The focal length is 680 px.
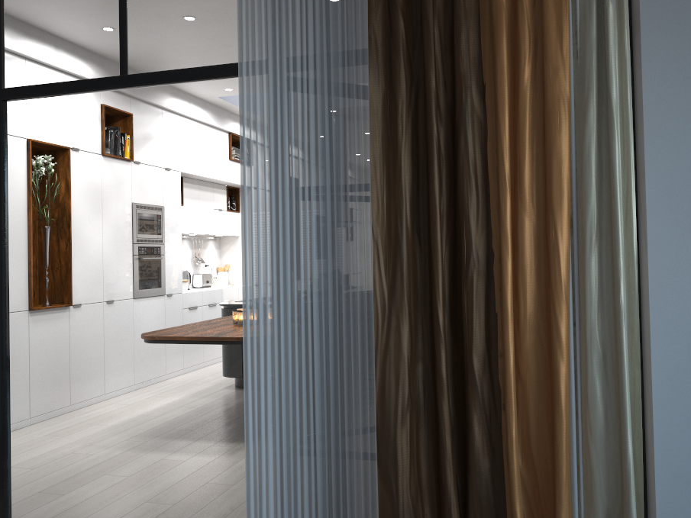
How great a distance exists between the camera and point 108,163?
6721 mm

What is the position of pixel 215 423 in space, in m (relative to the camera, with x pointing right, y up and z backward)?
(-1.06, -1.35, -5.59)

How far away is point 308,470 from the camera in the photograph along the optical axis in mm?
2415

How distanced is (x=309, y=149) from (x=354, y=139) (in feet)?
0.58

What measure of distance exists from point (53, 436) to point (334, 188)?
403cm

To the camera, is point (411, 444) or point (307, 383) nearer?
point (411, 444)

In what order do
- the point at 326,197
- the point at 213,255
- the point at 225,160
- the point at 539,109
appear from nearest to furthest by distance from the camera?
the point at 539,109
the point at 326,197
the point at 225,160
the point at 213,255

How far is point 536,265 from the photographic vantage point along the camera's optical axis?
7.01 ft

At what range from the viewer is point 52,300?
6204 millimetres

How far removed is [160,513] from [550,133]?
9.34 ft

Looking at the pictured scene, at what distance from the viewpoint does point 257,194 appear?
245cm

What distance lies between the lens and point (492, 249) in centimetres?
218

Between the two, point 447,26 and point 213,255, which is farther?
point 213,255

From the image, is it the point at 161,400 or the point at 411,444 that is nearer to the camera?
the point at 411,444

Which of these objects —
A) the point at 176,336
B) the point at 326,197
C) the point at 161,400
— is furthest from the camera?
the point at 161,400

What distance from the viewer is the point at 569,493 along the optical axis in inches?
80.5

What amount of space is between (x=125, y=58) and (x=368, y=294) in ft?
5.05

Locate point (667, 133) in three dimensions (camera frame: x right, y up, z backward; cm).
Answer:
(101, 39, -210)

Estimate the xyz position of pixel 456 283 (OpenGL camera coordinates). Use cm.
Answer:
(36, -8, -219)

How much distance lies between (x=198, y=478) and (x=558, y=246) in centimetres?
299

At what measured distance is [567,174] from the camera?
81.8 inches

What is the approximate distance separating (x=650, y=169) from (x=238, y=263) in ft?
27.3

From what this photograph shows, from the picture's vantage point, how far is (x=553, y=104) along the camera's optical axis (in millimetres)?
2088
